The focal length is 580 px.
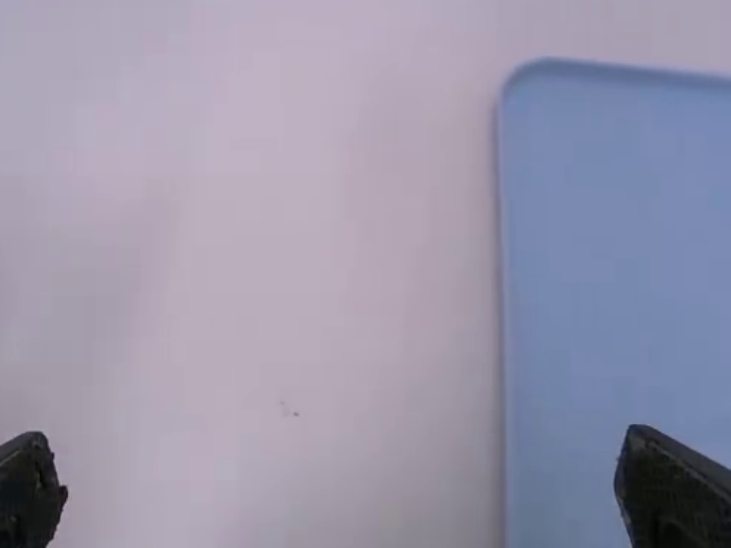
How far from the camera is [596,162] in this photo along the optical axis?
319 millimetres

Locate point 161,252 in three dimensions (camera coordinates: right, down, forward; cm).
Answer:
(-10.1, -1.1, 28.0)

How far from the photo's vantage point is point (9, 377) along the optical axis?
0.252 metres

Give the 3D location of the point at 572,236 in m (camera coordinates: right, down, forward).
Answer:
(0.105, -0.019, 0.301)

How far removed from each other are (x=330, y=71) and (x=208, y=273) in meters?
0.140

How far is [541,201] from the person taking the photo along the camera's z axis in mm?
307

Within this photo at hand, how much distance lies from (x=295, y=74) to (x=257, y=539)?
24.2 centimetres

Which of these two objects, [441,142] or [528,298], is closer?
[528,298]

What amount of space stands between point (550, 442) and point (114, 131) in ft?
0.882

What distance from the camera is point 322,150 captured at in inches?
12.19

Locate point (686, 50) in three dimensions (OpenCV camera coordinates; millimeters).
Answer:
(196, -137, 357)

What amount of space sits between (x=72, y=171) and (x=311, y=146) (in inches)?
4.98

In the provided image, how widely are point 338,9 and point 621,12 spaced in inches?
7.07

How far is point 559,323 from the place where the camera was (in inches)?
11.12

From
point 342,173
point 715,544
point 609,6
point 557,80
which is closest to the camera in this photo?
point 715,544

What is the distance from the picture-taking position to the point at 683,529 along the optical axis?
0.081 metres

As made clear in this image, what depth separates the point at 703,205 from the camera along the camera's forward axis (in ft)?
1.031

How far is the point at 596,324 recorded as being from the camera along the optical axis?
284 millimetres

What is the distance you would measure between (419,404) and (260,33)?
0.764ft

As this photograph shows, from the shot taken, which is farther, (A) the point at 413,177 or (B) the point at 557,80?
(B) the point at 557,80

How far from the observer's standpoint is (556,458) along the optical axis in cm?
25.9

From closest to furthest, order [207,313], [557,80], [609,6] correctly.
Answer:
[207,313] → [557,80] → [609,6]

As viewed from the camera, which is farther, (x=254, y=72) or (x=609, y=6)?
(x=609, y=6)
